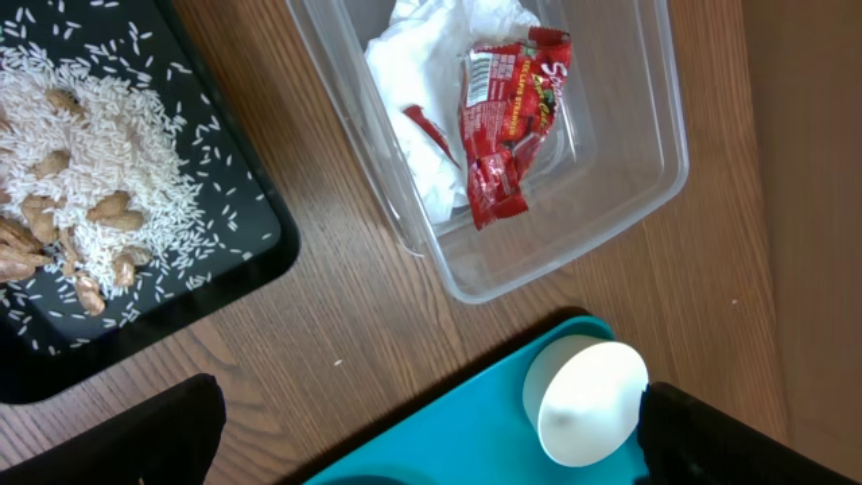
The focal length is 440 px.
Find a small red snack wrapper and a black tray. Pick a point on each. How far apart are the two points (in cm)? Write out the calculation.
Small red snack wrapper: pixel (516, 73), depth ~ 26.7 cm
Black tray: pixel (37, 372), depth ~ 26.6 cm
Offset across the image ~ 34.7 cm
Depth offset = 26.7 - 26.6 = 0.1 cm
Distance = sqrt(offset across the image**2 + depth offset**2) = sqrt(34.7**2 + 0.1**2) = 34.7 cm
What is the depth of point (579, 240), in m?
0.278
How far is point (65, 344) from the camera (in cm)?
27.1
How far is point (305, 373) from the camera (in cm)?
33.4
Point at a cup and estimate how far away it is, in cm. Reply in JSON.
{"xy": [587, 379], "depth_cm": 37.9}
